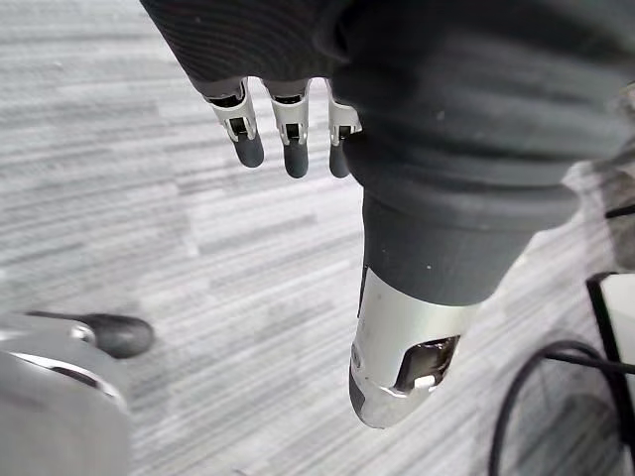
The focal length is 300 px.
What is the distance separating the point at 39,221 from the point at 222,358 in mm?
352

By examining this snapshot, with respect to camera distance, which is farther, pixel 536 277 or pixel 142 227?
pixel 536 277

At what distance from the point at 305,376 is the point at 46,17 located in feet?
2.545

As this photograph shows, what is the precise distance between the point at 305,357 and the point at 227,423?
17.3 cm

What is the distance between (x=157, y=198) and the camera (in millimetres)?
521

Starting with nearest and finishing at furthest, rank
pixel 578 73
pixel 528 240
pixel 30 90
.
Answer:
pixel 578 73, pixel 528 240, pixel 30 90

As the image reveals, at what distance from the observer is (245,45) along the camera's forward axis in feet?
0.240

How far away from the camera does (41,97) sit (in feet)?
1.545

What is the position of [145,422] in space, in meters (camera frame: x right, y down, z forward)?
(-0.283, 0.276, 0.471)

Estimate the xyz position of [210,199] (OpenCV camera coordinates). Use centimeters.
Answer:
(-21.5, -8.8, 56.0)

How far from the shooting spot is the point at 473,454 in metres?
0.770

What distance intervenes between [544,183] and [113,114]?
0.643 meters

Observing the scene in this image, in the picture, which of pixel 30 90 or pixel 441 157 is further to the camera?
pixel 30 90

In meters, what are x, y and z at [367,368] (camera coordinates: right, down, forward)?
(0.013, 0.038, 0.094)

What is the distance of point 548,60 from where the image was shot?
0.043m

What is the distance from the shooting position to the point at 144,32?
55.1cm

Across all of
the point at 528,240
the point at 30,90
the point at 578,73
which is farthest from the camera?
the point at 30,90

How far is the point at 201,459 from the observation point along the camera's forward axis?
19.54 inches

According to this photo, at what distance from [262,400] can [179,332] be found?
0.195 meters

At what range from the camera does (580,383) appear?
101.6 centimetres

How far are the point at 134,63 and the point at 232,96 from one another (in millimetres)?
572

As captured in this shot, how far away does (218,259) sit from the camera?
552 millimetres

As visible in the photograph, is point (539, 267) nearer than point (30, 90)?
No
